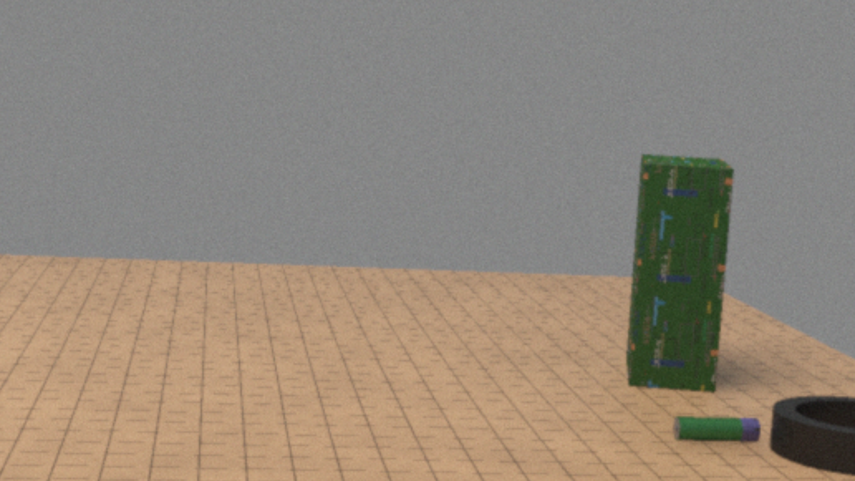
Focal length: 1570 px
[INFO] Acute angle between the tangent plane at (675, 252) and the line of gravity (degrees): 0 deg
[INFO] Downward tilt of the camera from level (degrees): 7 deg
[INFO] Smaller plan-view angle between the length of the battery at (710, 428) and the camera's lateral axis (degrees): 8 deg
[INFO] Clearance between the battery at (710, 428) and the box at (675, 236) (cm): 12.6 centimetres
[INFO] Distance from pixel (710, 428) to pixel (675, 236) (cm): 17.7 centimetres
